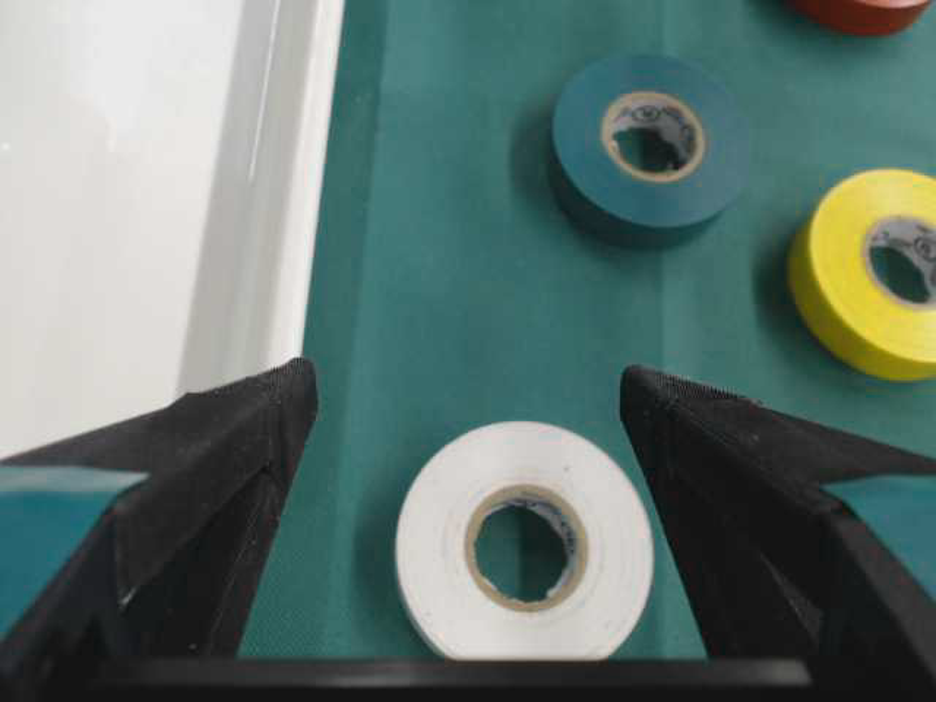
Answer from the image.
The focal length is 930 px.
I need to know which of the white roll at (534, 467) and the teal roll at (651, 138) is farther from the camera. the teal roll
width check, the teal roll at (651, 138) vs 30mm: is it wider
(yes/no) yes
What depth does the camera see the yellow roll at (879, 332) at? 30.8cm
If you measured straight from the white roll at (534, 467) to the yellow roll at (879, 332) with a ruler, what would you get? 12.7cm
